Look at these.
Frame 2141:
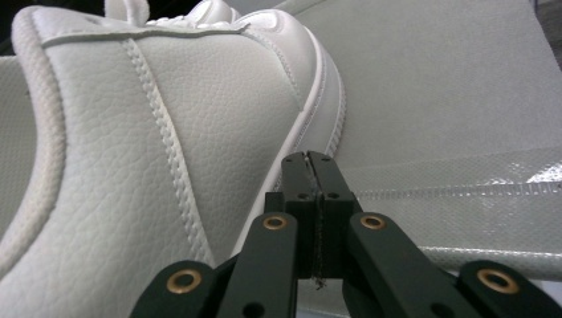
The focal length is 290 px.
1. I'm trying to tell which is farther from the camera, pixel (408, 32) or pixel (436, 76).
pixel (408, 32)
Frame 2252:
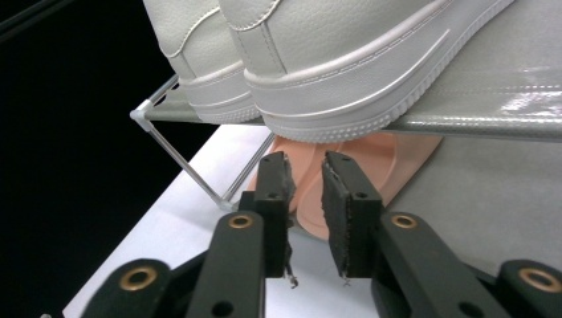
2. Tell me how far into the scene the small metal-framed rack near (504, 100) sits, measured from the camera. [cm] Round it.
12
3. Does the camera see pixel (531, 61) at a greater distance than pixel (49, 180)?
No
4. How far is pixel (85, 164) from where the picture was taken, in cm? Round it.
102
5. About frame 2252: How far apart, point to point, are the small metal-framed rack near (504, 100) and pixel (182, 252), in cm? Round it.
41
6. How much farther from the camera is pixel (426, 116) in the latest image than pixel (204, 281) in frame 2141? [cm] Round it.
7
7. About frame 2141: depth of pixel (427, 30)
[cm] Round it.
17
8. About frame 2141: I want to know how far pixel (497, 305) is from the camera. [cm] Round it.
5
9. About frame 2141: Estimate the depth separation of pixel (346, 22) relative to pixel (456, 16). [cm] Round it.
6
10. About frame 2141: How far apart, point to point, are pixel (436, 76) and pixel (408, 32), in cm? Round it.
5
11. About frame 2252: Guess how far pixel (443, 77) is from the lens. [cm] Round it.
15
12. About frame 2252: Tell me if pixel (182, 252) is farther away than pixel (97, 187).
No
